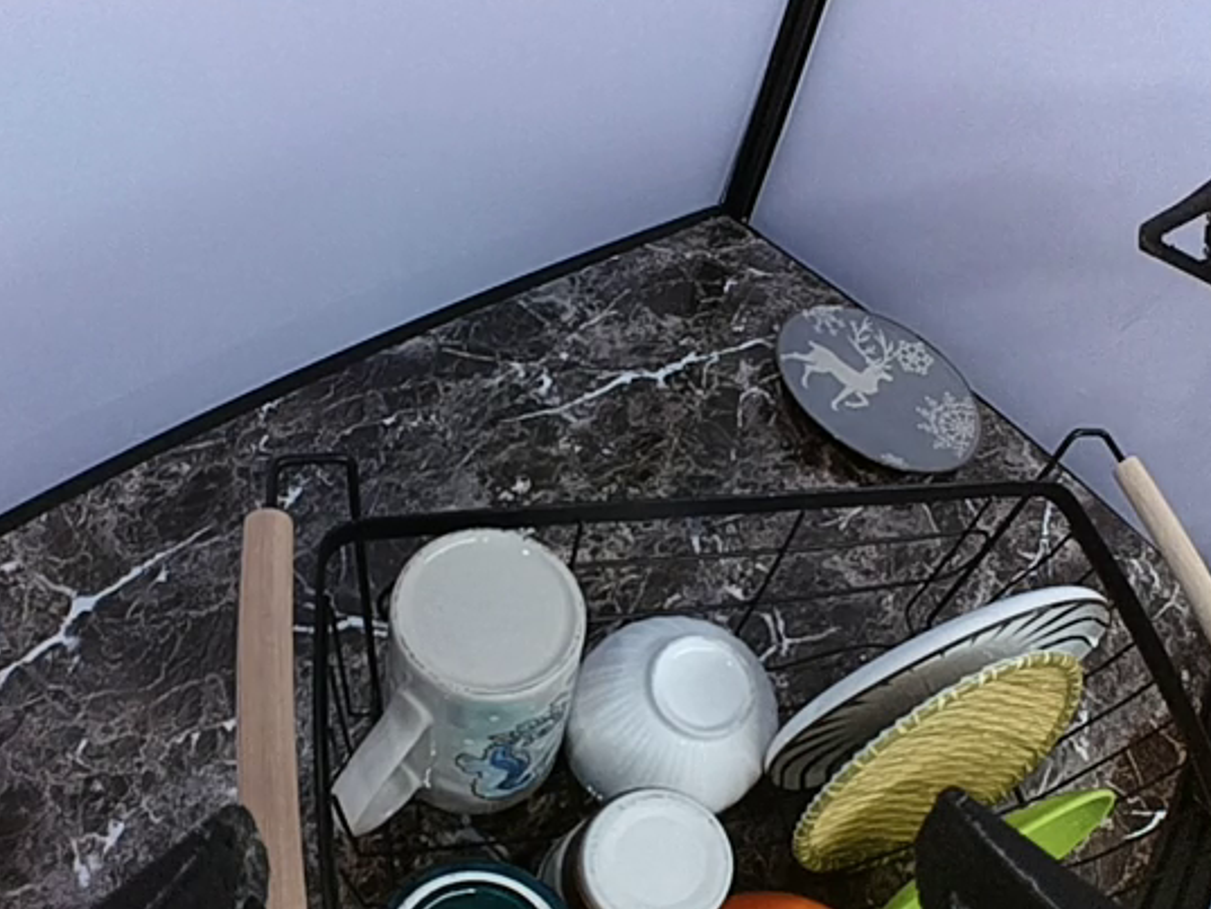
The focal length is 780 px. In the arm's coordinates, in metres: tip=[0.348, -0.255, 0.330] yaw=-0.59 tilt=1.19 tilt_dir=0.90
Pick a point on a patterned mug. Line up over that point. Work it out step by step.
Patterned mug: pixel (488, 607)
Going straight down, the gripper lands: below the picture
Error right in the picture: about -0.010 m
Error up in the picture: about 0.128 m
Picture right, in the arm's axes = (cos(yaw), sin(yaw)) = (cos(-0.59), sin(-0.59)) = (0.831, -0.556)
Picture up, in the arm's axes = (-sin(yaw), cos(yaw)) = (0.556, 0.831)
Move = error right * picture right + error up * picture up = -0.010 * (0.831, -0.556) + 0.128 * (0.556, 0.831) = (0.063, 0.112) m
Goal = tip + move = (0.348, -0.255) + (0.063, 0.112) = (0.411, -0.143) m
Distance to move = sqrt(0.063^2 + 0.112^2) = 0.129 m
Lined up to begin with (within 0.02 m)? 0.129 >= 0.02, so no
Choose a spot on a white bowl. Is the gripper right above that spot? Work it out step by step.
White bowl: pixel (673, 711)
Going straight down, the gripper lands: below the picture
Error right in the picture: about 0.083 m
Error up in the picture: about 0.126 m
Picture right, in the arm's axes = (cos(yaw), sin(yaw)) = (cos(-0.59), sin(-0.59)) = (0.831, -0.556)
Picture up, in the arm's axes = (-sin(yaw), cos(yaw)) = (0.556, 0.831)
Move = error right * picture right + error up * picture up = 0.083 * (0.831, -0.556) + 0.126 * (0.556, 0.831) = (0.139, 0.059) m
Goal = tip + move = (0.348, -0.255) + (0.139, 0.059) = (0.487, -0.196) m
Distance to move = sqrt(0.139^2 + 0.059^2) = 0.151 m
Lined up (within 0.02 m)? 0.151 >= 0.02, so no
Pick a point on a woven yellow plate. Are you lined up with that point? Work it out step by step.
Woven yellow plate: pixel (984, 731)
Going straight down, the gripper lands: below the picture
Error right in the picture: about 0.256 m
Error up in the picture: about 0.109 m
Picture right, in the arm's axes = (cos(yaw), sin(yaw)) = (cos(-0.59), sin(-0.59)) = (0.831, -0.556)
Picture up, in the arm's axes = (-sin(yaw), cos(yaw)) = (0.556, 0.831)
Move = error right * picture right + error up * picture up = 0.256 * (0.831, -0.556) + 0.109 * (0.556, 0.831) = (0.273, -0.052) m
Goal = tip + move = (0.348, -0.255) + (0.273, -0.052) = (0.621, -0.307) m
Distance to move = sqrt(0.273^2 + (-0.052)^2) = 0.278 m
Lined up (within 0.02 m)? 0.278 >= 0.02, so no
